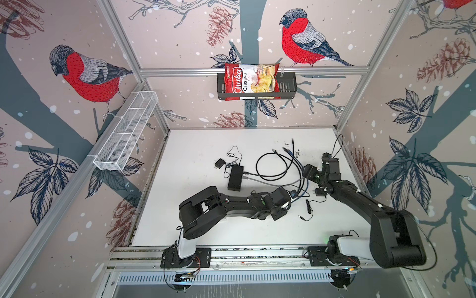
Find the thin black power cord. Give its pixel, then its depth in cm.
(237, 159), 106.8 cm
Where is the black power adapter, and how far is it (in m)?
(219, 163), 1.040 m
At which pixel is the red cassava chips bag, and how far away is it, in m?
(239, 78), 0.906 m
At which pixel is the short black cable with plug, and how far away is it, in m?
(310, 210), 0.864 m
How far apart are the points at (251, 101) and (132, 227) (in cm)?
94.0
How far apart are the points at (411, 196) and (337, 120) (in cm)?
63.2
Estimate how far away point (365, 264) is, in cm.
72.7
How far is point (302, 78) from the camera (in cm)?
102.6
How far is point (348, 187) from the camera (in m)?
0.618
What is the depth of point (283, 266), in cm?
72.8
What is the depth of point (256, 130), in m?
1.288
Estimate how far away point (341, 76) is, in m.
1.011
